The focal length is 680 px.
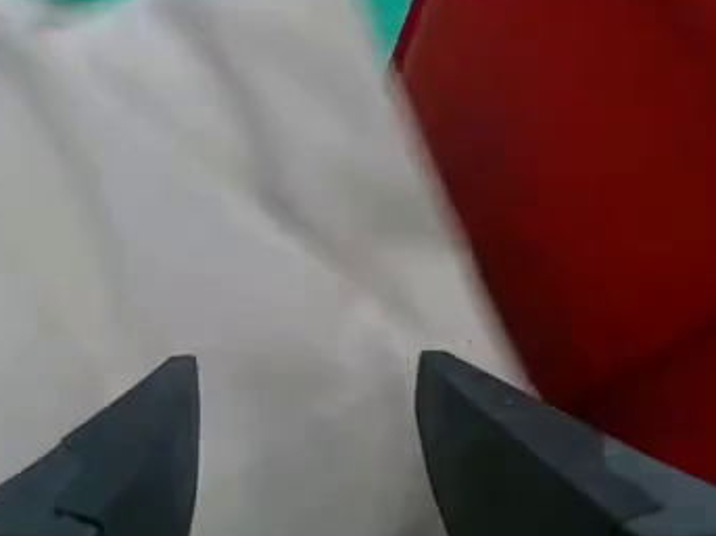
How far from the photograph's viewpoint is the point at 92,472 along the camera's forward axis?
0.06m

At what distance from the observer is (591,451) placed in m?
0.07

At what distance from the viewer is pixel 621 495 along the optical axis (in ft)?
0.22

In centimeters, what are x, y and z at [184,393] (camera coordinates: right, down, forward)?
(-2.3, 1.7, 8.6)

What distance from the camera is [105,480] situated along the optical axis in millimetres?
61

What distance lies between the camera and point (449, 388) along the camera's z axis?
92mm

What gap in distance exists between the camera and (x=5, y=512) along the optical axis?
5.5cm

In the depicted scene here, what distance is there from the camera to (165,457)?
75 mm

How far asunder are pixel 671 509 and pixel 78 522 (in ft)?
0.17

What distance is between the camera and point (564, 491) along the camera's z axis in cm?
6.8

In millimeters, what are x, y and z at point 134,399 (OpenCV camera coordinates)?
(-28, 17, 81)

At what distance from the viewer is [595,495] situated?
0.215ft

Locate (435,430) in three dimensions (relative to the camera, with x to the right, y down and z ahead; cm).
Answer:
(1.0, 2.3, 9.8)
